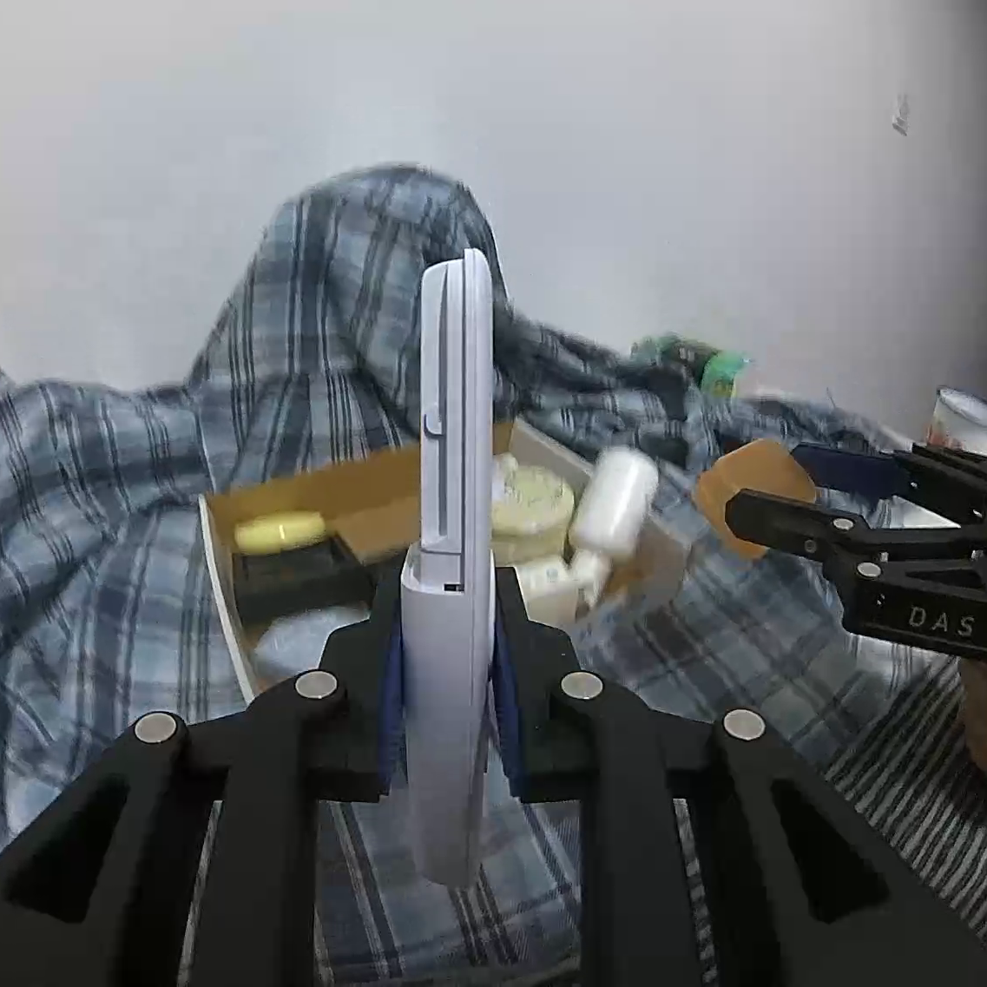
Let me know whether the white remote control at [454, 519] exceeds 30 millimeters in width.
no

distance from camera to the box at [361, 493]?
Looks like 36.3 centimeters.

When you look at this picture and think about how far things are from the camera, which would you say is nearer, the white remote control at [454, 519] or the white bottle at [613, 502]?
the white remote control

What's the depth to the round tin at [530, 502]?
Close to 30.1 centimeters.

